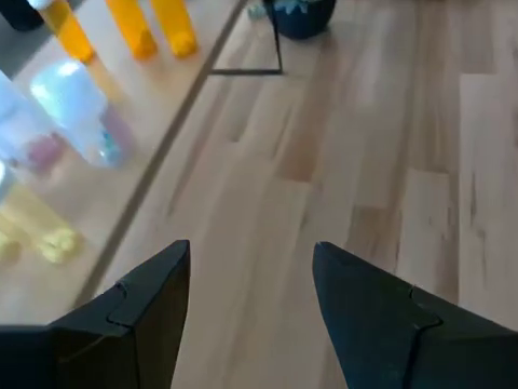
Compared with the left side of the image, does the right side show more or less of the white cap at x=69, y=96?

less

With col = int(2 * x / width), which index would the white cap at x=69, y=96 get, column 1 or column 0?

column 0

